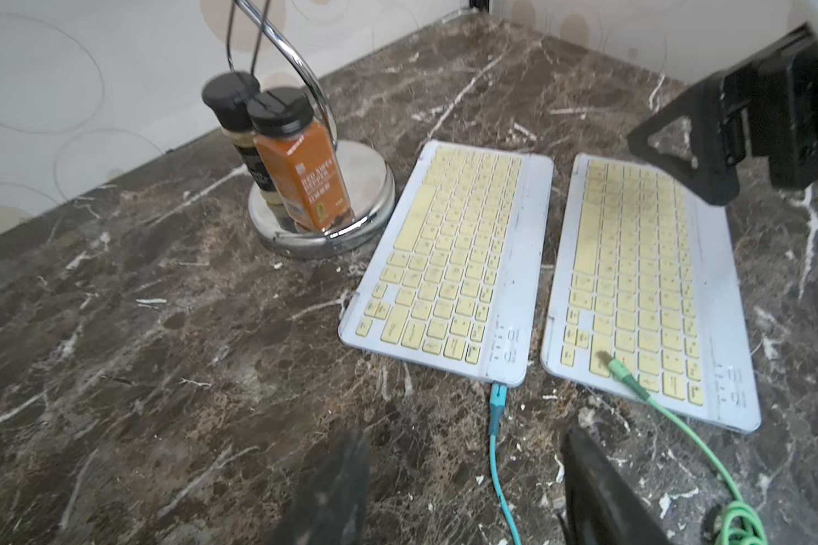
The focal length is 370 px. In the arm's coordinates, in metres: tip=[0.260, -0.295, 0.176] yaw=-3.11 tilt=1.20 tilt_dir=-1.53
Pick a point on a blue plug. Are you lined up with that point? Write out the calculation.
Blue plug: at (497, 397)
Spot straight below the gripper: (466, 531)
Gap right in the picture ≈ 0.022 m
Gap up in the picture ≈ 0.069 m
Picture right, in the arm's axes = (cos(yaw), sin(yaw)) = (cos(-3.11), sin(-3.11)) = (-1.000, -0.032)
Picture up, in the arm's axes = (-sin(yaw), cos(yaw)) = (0.032, -1.000)
Move = gap right × picture right + gap up × picture up = 0.022 × (-1.000, -0.032) + 0.069 × (0.032, -1.000) = (-0.020, -0.070) m
New position = tip + move = (0.260, -0.295) + (-0.020, -0.070) = (0.240, -0.365) m
Length of the move = √((-0.020)² + (-0.070)²) = 0.073 m
Lined up (within 0.02 m)? 0.073 ≥ 0.02, so no
